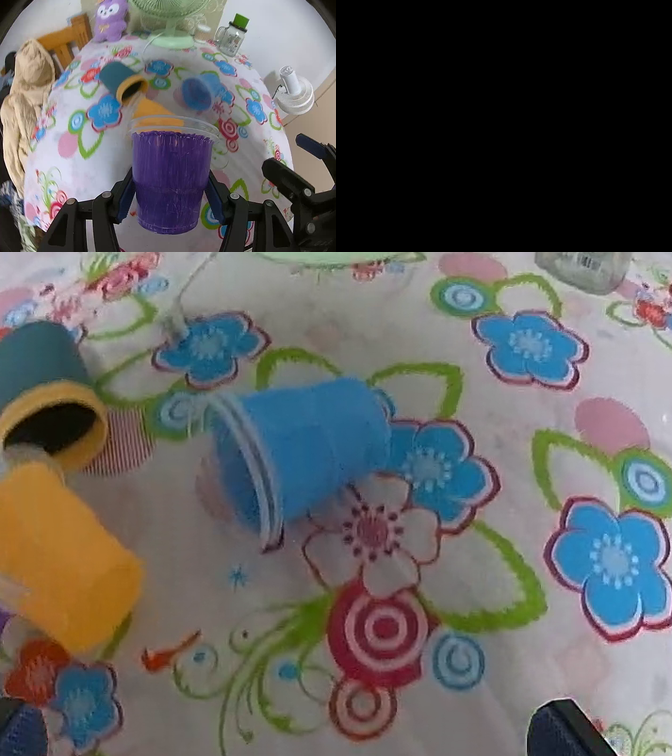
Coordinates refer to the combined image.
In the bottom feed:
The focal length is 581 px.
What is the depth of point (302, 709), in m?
0.241
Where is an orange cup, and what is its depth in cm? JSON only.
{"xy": [54, 554], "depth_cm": 22.9}
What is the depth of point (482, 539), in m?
0.280
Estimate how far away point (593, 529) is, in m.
0.278
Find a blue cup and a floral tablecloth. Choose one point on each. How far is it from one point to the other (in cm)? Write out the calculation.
Blue cup: pixel (300, 460), depth ≈ 24.8 cm
Floral tablecloth: pixel (478, 648), depth ≈ 24.9 cm
Difference in the image plane ≈ 11.6 cm
Depth difference = 24.9 - 24.8 = 0.1 cm
Distance = sqrt(difference in the image plane^2 + depth difference^2) = sqrt(11.6^2 + 0.1^2) = 11.6 cm
